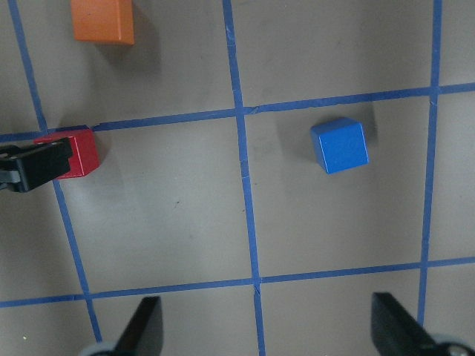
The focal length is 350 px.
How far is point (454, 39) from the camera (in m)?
0.40
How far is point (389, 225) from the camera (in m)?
0.47
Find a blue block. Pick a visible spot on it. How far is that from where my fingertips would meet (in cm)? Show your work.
Where the fingertips would meet: at (264, 302), depth ~ 16.0 cm
Blue block: at (338, 139), depth ~ 38.2 cm
Forward = object depth - fingertip depth = 38.2 - 16.0 = 22.2 cm
Right of the fingertips ~ 9.8 cm
Down from the fingertips ~ -10.1 cm
Distance = sqrt(forward**2 + right**2 + down**2) = sqrt(22.2**2 + 9.8**2 + (-10.1)**2) = 26.3 cm
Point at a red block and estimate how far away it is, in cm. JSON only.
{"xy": [84, 159], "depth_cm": 40.1}
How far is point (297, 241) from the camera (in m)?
0.47
